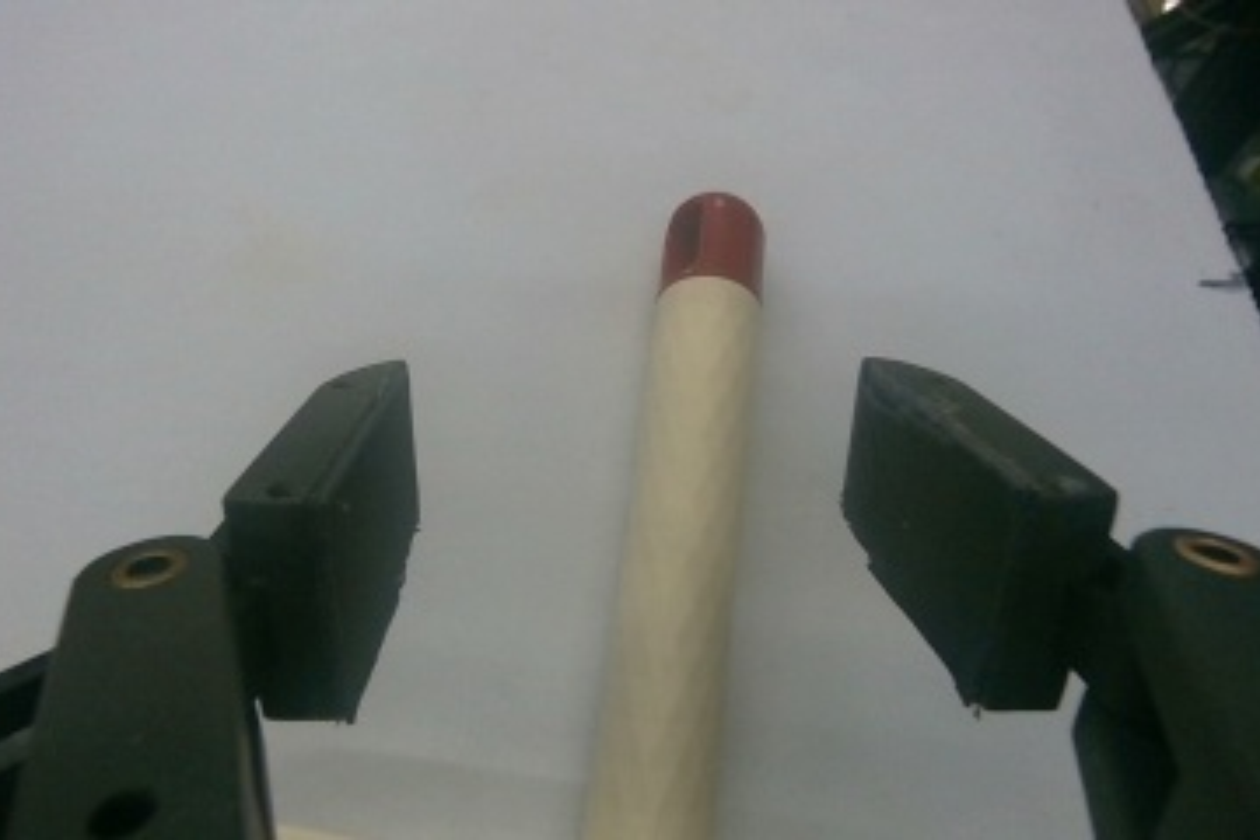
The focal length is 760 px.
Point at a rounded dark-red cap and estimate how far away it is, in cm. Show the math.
Pixel: (708, 243)
Opposite edges: (666, 235), (760, 249)
Size in the image = √((760 - 666)² + (249 - 235)²) = 95 px
Physical size ≈ 2.3 cm
Depth = focal length × physical size / size in the image = 760 × 2.3 / 95 = 18.4 cm
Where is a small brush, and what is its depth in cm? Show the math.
Pixel: (684, 526)
Opposite edges: (631, 513), (739, 524)
Size in the image = √((739 - 631)² + (524 - 513)²) = 109 px
Physical size ≈ 2.2 cm
Depth = focal length × physical size / size in the image = 760 × 2.2 / 109 = 15.3 cm
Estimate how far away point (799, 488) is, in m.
0.163
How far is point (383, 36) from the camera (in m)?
0.267
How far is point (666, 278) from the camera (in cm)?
18.3
